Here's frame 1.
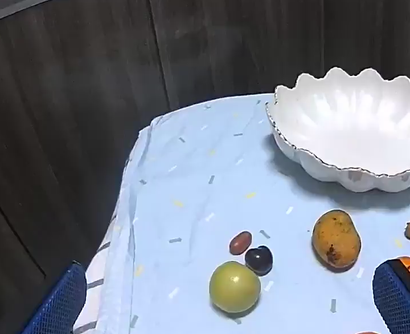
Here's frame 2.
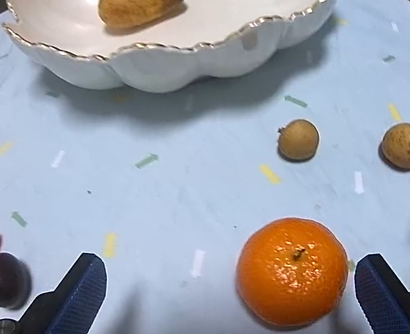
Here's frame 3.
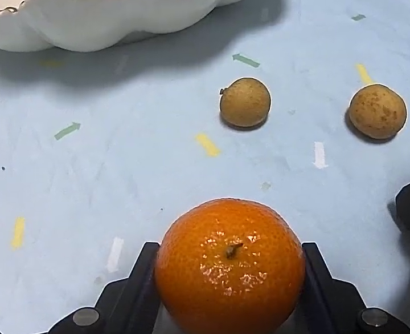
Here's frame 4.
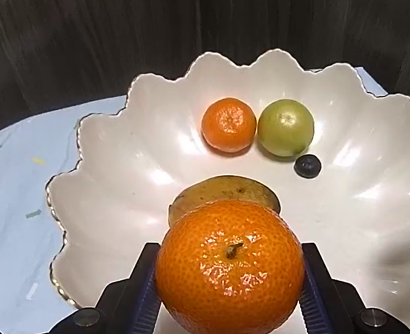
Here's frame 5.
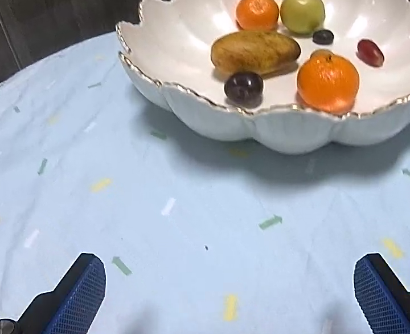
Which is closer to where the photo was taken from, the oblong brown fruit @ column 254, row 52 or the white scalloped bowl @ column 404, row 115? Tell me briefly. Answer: Going with the white scalloped bowl.
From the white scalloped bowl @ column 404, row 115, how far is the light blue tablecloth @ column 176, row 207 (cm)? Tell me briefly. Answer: It's about 14.7 centimetres.
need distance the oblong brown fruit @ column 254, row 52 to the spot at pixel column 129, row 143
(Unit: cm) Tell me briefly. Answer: I'd say 12.3 centimetres.
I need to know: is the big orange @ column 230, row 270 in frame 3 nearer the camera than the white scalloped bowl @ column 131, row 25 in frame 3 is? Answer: Yep
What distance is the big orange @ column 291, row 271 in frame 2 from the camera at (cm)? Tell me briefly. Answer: I'd estimate 12.5 centimetres.
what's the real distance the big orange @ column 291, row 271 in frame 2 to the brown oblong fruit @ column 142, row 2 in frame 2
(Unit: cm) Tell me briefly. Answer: My estimate is 23.9 centimetres.
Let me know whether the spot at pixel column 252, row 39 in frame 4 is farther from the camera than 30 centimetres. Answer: Yep
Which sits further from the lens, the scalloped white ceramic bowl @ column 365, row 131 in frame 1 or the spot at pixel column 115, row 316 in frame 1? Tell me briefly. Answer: The scalloped white ceramic bowl @ column 365, row 131 in frame 1 is more distant.
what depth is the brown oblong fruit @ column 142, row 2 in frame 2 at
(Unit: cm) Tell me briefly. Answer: Around 26.4 centimetres.
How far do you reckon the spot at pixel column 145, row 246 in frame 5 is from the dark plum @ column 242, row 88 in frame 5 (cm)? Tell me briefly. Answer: Best guess: 13.4 centimetres.
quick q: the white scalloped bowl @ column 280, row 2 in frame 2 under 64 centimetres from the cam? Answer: Yep
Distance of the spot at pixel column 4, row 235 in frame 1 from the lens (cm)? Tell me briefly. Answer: Maybe 63.5 centimetres.
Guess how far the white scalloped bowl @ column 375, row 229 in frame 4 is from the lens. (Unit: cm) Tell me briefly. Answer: About 24.4 centimetres.
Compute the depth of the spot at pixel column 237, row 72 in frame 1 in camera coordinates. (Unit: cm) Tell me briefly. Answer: The depth is 74.8 centimetres.
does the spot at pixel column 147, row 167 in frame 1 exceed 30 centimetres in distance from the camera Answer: Yep
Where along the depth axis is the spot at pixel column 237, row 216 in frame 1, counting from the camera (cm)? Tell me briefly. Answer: Roughly 42.0 centimetres from the viewpoint.
